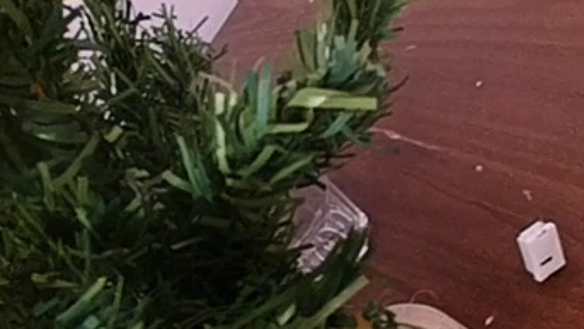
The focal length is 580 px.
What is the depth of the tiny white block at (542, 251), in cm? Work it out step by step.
True span ≈ 2.8 cm
Edges: (533, 224), (550, 275)
Apparent span = √((550 - 533)² + (275 - 224)²) = 54 px
Depth = focal length × true span / apparent span = 580 × 2.8 / 54 = 30.1 cm
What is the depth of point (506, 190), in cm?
33.9
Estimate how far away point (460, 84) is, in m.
0.41
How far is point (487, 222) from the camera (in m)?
0.34
